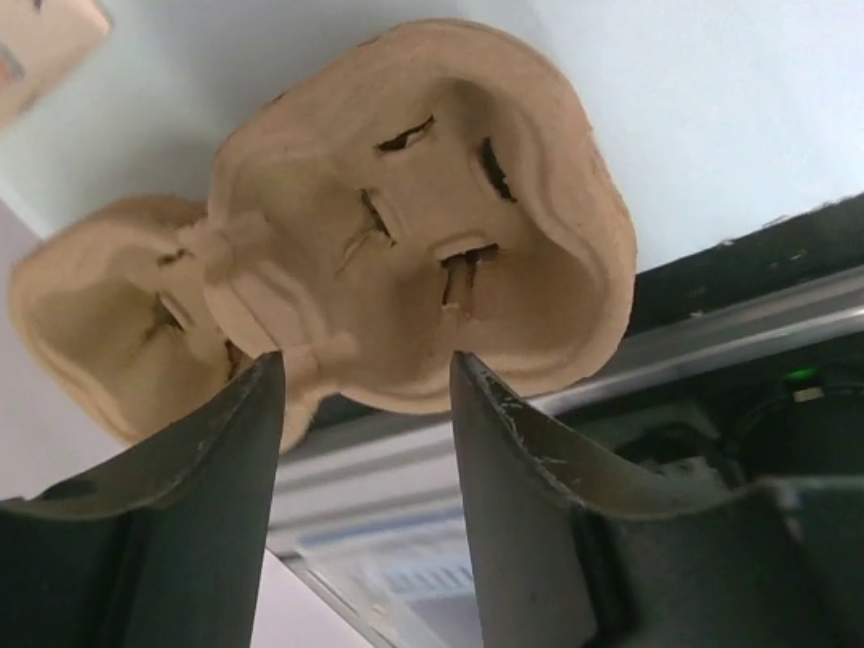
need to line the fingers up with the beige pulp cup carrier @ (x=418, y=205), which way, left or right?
right

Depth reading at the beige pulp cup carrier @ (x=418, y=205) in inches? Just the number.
8

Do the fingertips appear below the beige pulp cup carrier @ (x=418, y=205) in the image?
yes

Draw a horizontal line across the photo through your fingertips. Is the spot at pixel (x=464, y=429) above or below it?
below

